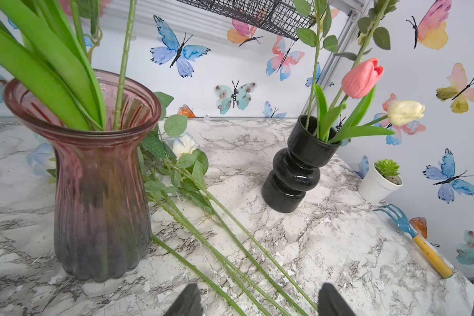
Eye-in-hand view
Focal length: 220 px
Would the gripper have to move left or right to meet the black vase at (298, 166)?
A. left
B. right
B. right
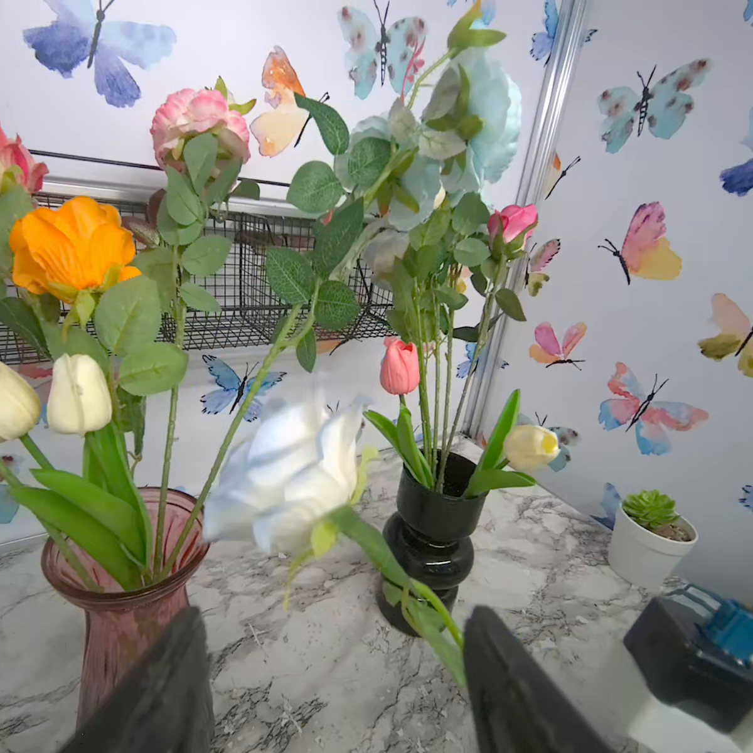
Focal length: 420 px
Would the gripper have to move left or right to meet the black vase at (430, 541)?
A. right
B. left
A. right
